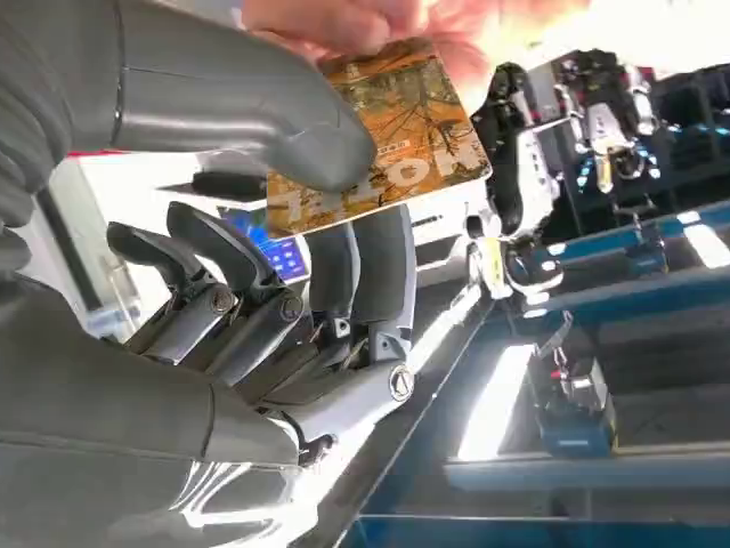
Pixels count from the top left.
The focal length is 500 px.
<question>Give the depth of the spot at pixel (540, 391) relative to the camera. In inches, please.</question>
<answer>About 87.6 in from the camera.</answer>
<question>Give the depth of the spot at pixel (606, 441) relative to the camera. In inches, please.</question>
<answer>About 79.2 in from the camera.</answer>
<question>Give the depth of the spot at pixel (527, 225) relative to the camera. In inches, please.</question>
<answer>About 77.4 in from the camera.</answer>
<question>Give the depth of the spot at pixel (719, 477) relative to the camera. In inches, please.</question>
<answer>About 77.7 in from the camera.</answer>
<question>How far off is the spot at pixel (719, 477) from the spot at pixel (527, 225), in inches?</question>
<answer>Somewhere around 51.1 in.</answer>
